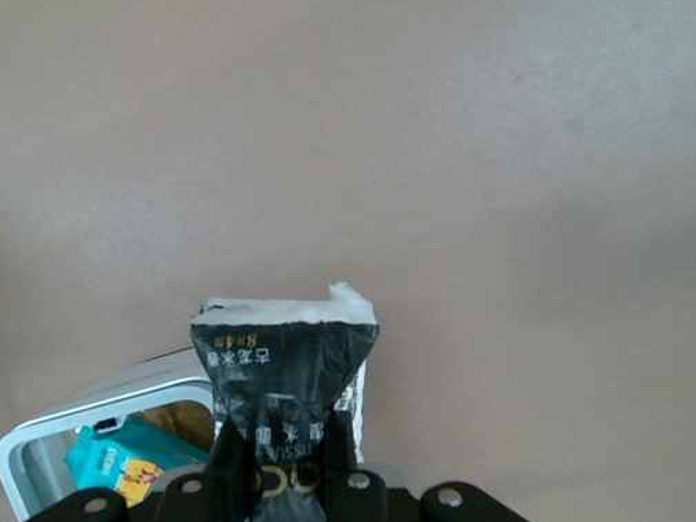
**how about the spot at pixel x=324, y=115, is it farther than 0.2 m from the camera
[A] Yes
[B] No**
A

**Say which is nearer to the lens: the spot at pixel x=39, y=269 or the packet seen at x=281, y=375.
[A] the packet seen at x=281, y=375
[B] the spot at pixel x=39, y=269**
A

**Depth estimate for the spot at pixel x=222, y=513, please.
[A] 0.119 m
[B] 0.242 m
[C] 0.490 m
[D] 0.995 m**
A

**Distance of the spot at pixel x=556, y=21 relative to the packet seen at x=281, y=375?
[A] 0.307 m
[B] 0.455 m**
A

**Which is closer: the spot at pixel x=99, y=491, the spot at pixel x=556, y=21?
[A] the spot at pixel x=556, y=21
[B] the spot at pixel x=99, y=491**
B

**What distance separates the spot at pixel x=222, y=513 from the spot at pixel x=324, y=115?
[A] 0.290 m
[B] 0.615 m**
A

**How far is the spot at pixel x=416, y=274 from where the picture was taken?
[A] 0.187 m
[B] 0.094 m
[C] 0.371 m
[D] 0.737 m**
C

